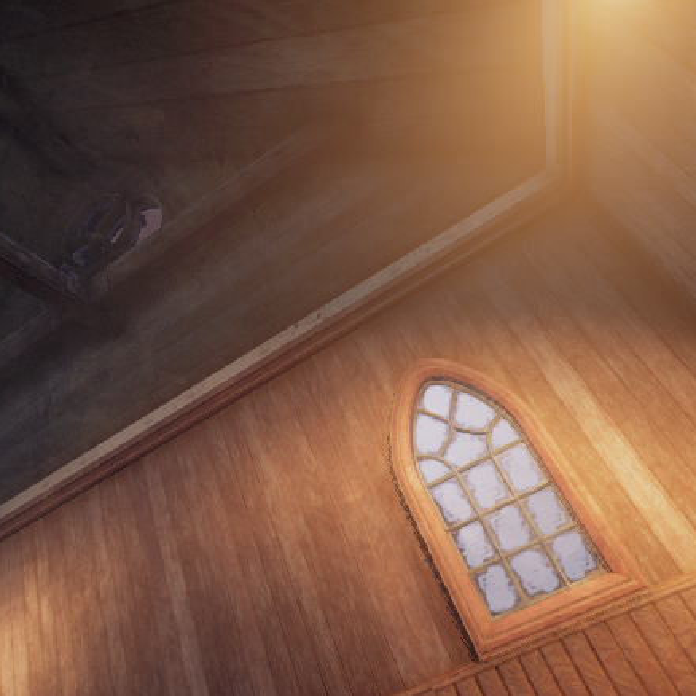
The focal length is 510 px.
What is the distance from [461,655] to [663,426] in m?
2.15

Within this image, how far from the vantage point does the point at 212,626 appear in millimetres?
4178

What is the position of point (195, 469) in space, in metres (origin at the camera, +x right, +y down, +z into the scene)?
(-1.54, 1.22, 4.93)

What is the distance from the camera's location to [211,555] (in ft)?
14.7

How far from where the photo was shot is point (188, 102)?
5.97 metres

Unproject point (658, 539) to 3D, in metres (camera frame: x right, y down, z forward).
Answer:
(2.04, 1.27, 3.40)

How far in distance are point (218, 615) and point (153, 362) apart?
2.92 meters

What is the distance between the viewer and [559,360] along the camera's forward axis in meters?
4.13

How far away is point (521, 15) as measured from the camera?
12.9 feet

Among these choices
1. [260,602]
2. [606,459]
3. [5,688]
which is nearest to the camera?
[606,459]

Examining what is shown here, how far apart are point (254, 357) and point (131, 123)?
12.6 ft

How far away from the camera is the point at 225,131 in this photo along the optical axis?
20.4 ft

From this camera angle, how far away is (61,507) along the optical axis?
5355 millimetres

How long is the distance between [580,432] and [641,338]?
85cm

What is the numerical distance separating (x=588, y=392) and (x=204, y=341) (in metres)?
3.83

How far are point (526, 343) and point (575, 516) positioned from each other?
4.63 ft

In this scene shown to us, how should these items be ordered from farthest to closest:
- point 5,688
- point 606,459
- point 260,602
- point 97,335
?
point 97,335, point 5,688, point 260,602, point 606,459

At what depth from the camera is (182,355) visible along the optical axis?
5.67m

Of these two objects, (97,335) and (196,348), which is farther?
(97,335)

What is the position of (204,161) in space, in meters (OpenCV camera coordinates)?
(-1.94, -2.46, 6.96)

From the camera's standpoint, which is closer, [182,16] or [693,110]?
[693,110]

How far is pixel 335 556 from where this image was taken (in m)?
4.07

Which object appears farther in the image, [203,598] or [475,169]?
[475,169]
